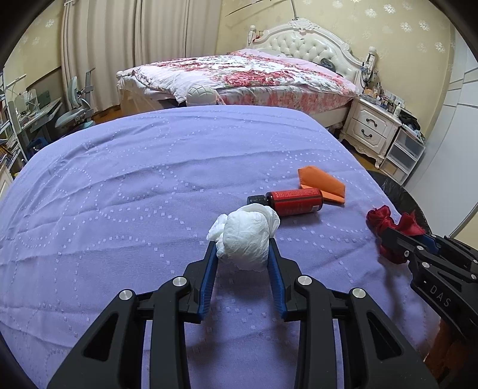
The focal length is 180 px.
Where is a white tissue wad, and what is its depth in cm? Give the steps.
Position in the image: (246, 237)
Edges: (233, 262), (251, 204)
Apparent size = sqrt((251 - 233)^2 + (262 - 204)^2) = 61 px
True size: about 3.7 cm
Distance from the camera = focal length * true size / apparent size = 180 * 3.7 / 61 = 10.9 cm
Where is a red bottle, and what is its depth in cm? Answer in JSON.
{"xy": [291, 202], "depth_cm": 15.5}
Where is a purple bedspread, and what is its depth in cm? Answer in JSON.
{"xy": [134, 185], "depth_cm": 17.7}
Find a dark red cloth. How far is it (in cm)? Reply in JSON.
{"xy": [385, 223], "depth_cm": 14.1}
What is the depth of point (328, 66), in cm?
144.9
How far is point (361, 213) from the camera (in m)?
0.177
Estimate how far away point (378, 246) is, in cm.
15.0
